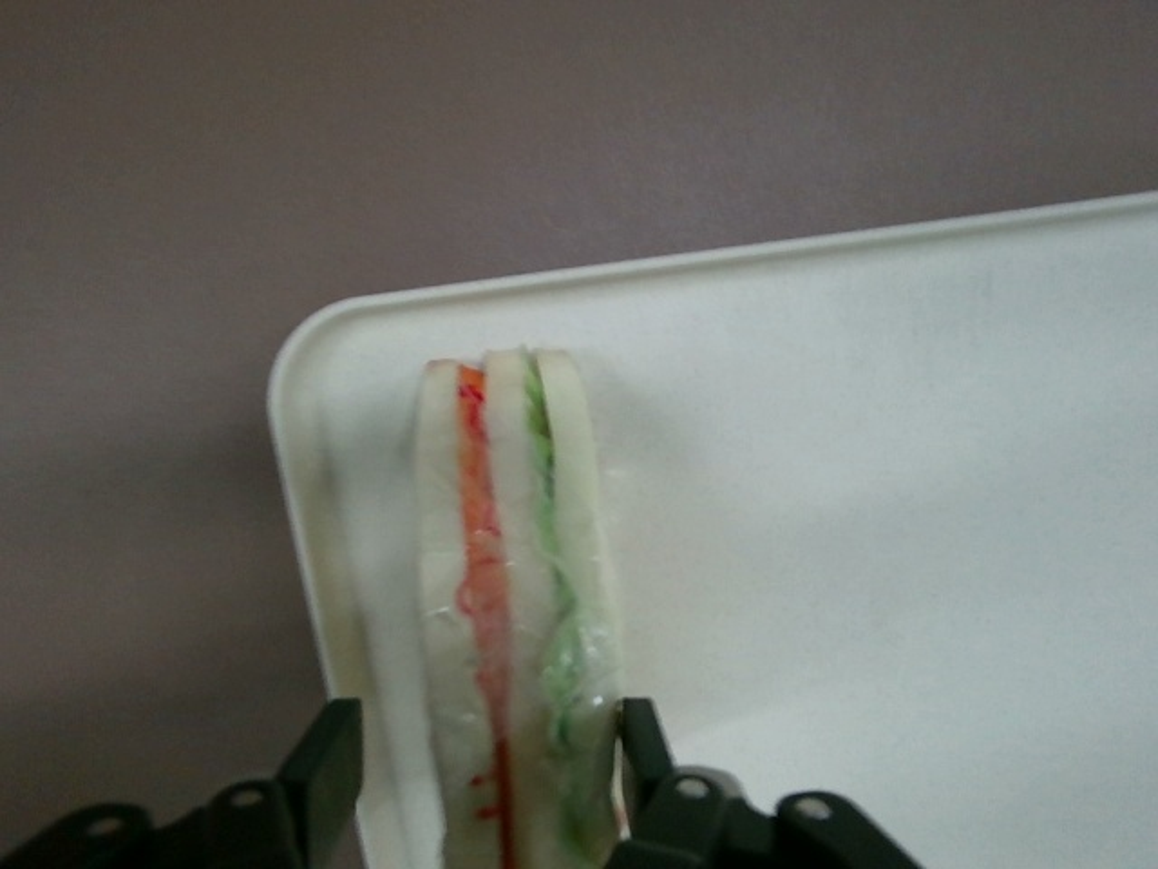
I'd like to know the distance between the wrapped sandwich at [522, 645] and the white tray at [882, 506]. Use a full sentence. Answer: The white tray at [882, 506] lies at a distance from the wrapped sandwich at [522, 645] of about 153mm.
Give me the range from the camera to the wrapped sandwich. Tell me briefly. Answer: The depth of the wrapped sandwich is 149mm.
